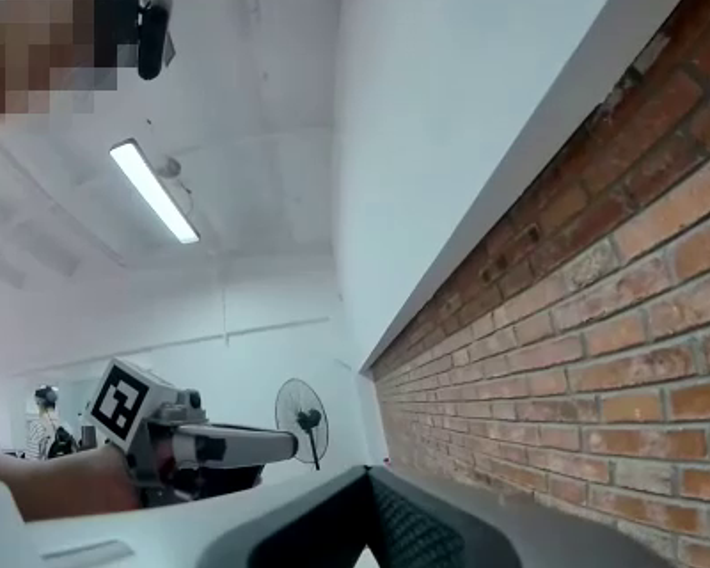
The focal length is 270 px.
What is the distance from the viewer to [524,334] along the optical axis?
52.7 centimetres

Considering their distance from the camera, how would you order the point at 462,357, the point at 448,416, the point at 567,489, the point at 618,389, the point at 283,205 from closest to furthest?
the point at 618,389
the point at 567,489
the point at 462,357
the point at 448,416
the point at 283,205

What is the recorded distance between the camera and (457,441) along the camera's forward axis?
87.2cm

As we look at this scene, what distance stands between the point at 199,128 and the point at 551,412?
8.466 ft

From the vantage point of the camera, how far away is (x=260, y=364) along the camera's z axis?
9.502ft

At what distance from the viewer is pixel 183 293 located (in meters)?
3.187

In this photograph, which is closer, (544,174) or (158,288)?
(544,174)

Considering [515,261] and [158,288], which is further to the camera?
[158,288]

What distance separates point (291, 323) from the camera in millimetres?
3114

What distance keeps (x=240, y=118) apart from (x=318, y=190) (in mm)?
1051

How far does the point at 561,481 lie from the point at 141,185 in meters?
2.779

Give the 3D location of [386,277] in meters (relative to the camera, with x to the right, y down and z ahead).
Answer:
(0.131, -0.028, 1.136)

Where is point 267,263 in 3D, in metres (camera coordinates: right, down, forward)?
(-1.128, -0.281, 3.419)

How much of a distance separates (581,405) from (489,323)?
1.070 ft

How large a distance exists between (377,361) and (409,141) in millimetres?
2008

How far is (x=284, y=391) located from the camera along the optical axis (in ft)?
8.625

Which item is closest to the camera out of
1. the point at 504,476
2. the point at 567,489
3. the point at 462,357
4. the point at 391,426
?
the point at 567,489

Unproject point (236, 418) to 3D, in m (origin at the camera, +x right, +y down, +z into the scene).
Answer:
(-1.357, 1.456, 2.628)

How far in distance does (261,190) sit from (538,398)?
2.747 m

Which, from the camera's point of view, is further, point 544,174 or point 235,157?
point 235,157

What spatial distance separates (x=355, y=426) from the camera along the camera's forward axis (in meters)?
2.657

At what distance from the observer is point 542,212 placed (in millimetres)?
455

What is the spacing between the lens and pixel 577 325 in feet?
1.258
